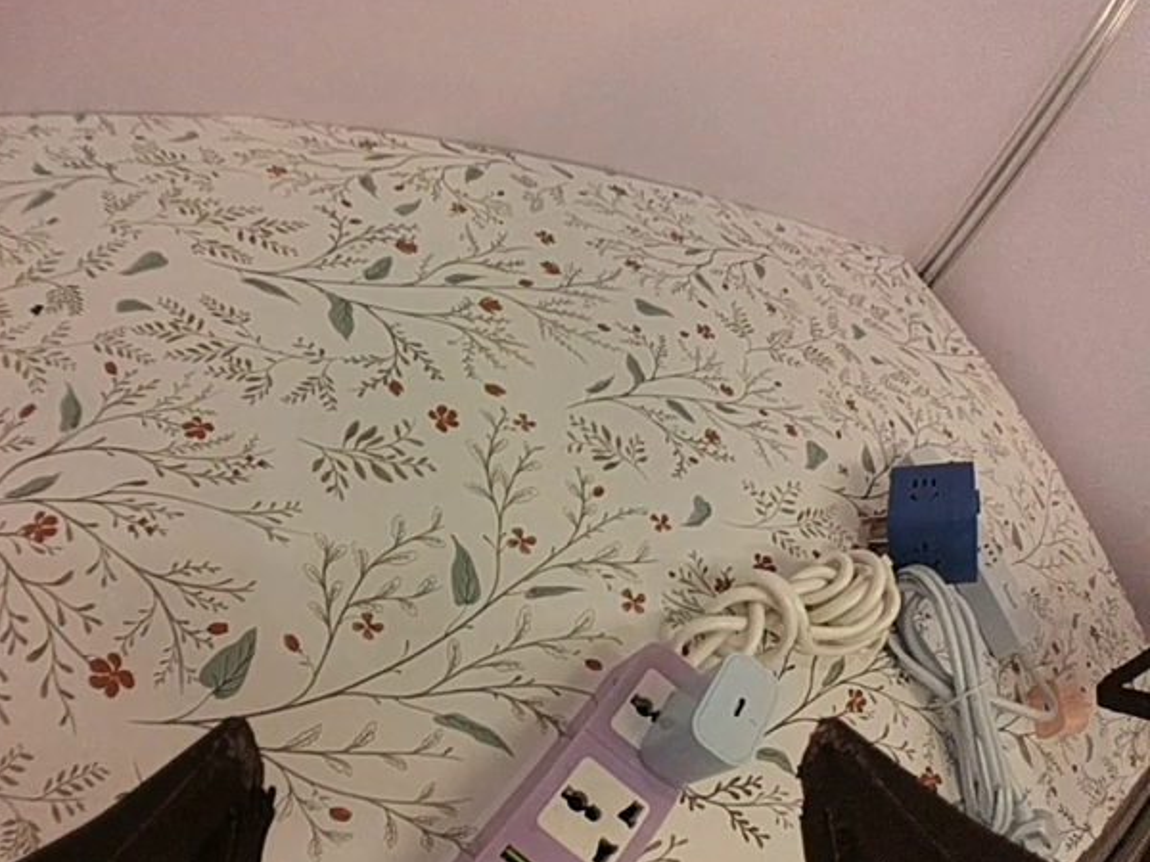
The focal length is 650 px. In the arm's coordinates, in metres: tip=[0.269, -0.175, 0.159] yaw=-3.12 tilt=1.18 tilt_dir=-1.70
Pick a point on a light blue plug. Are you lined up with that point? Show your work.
Light blue plug: pixel (710, 728)
Where the gripper would land, going straight down: (387, 839)
Error right in the picture: about 0.095 m
Error up in the picture: about 0.034 m
Picture right, in the arm's axes = (cos(yaw), sin(yaw)) = (cos(-3.12), sin(-3.12)) = (-1.000, -0.022)
Picture up, in the arm's axes = (-sin(yaw), cos(yaw)) = (0.022, -1.000)
Move = error right * picture right + error up * picture up = 0.095 * (-1.000, -0.022) + 0.034 * (0.022, -1.000) = (-0.094, -0.036) m
New position = tip + move = (0.269, -0.175) + (-0.094, -0.036) = (0.175, -0.211) m
Length of the move = sqrt((-0.094)^2 + (-0.036)^2) = 0.101 m
Lined up (within 0.02 m)? 0.101 >= 0.02, so no
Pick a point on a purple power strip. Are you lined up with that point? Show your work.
Purple power strip: pixel (568, 838)
Where the gripper would land, going straight down: (387, 839)
Error right in the picture: about 0.059 m
Error up in the picture: about 0.002 m
Picture right, in the arm's axes = (cos(yaw), sin(yaw)) = (cos(-3.12), sin(-3.12)) = (-1.000, -0.022)
Picture up, in the arm's axes = (-sin(yaw), cos(yaw)) = (0.022, -1.000)
Move = error right * picture right + error up * picture up = 0.059 * (-1.000, -0.022) + 0.002 * (0.022, -1.000) = (-0.059, -0.003) m
New position = tip + move = (0.269, -0.175) + (-0.059, -0.003) = (0.210, -0.178) m
Length of the move = sqrt((-0.059)^2 + (-0.003)^2) = 0.059 m
Lined up (within 0.02 m)? 0.059 >= 0.02, so no
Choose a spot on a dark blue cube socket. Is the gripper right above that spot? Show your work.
Dark blue cube socket: pixel (934, 499)
Where the gripper would land, going straight down: (387, 839)
Error right in the picture: about 0.296 m
Error up in the picture: about 0.177 m
Picture right, in the arm's axes = (cos(yaw), sin(yaw)) = (cos(-3.12), sin(-3.12)) = (-1.000, -0.022)
Picture up, in the arm's axes = (-sin(yaw), cos(yaw)) = (0.022, -1.000)
Move = error right * picture right + error up * picture up = 0.296 * (-1.000, -0.022) + 0.177 * (0.022, -1.000) = (-0.292, -0.184) m
New position = tip + move = (0.269, -0.175) + (-0.292, -0.184) = (-0.023, -0.359) m
Length of the move = sqrt((-0.292)^2 + (-0.184)^2) = 0.345 m
Lined up (within 0.02 m)? 0.345 >= 0.02, so no
